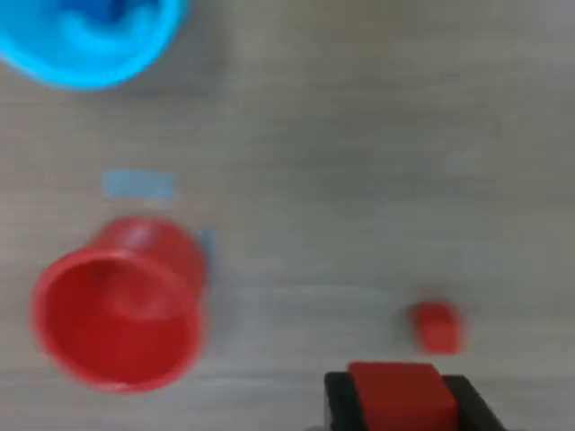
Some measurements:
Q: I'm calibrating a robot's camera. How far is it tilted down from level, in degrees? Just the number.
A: 68
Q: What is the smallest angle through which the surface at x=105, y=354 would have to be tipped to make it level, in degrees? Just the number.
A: 83
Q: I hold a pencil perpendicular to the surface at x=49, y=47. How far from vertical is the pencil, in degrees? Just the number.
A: 89
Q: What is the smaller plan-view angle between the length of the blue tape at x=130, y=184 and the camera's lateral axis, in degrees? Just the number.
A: 3
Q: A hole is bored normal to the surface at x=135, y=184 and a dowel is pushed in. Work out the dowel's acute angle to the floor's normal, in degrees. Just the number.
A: 0
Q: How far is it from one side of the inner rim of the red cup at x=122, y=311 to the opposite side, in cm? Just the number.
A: 8.4
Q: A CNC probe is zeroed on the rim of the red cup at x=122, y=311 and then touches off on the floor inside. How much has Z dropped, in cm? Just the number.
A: 6.8
